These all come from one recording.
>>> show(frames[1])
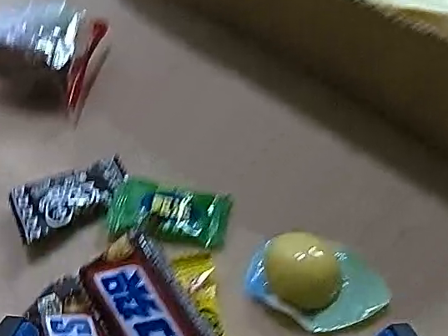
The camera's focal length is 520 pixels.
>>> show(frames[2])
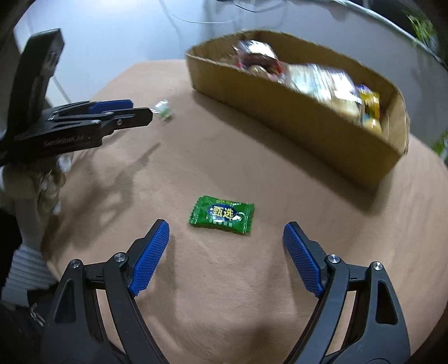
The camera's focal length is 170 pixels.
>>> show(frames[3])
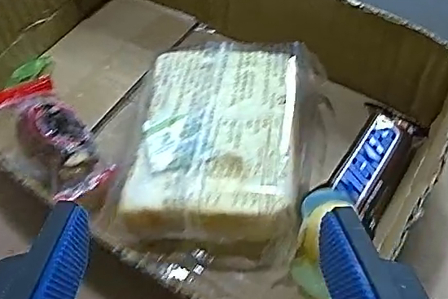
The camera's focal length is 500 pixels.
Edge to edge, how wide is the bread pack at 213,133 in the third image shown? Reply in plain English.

0.086 m wide.

